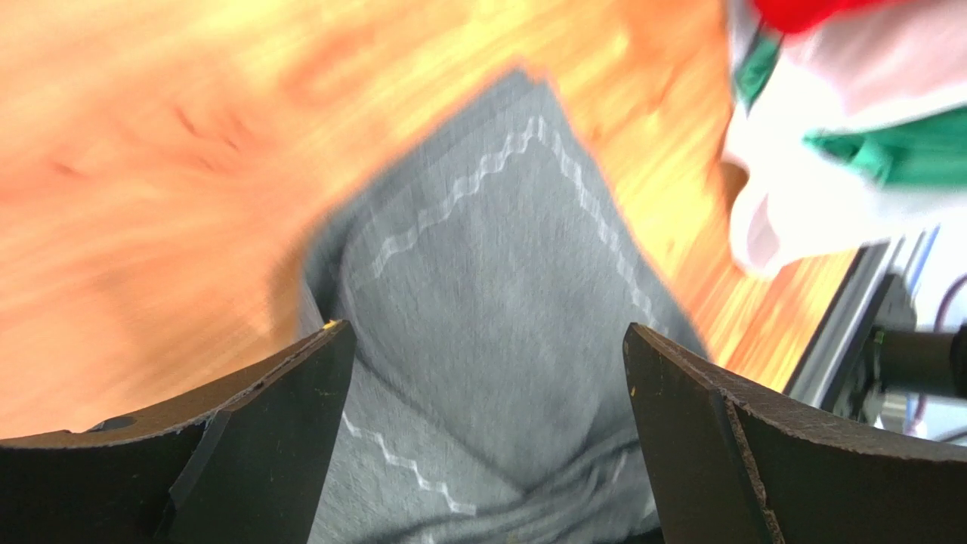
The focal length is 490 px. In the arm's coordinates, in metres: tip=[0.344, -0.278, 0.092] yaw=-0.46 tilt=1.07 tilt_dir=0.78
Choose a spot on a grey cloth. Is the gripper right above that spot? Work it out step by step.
Grey cloth: at (474, 263)
Spot straight below the gripper: (395, 334)
Offset right in the image ~ 0.040 m
Offset up in the image ~ 0.034 m
Image right, in the arm's axes = (cos(yaw), sin(yaw)) = (cos(-0.46), sin(-0.46)) = (0.896, -0.444)
Image up, in the arm's axes = (-sin(yaw), cos(yaw)) = (0.444, 0.896)
Move = offset right * image right + offset up * image up = 0.040 * (0.896, -0.444) + 0.034 * (0.444, 0.896) = (0.051, 0.013) m
Target = tip + move = (0.344, -0.278) + (0.051, 0.013) = (0.395, -0.265) m
Distance to move = sqrt(0.051**2 + 0.013**2) = 0.053 m
Lined up (within 0.02 m)? 0.053 >= 0.02, so no
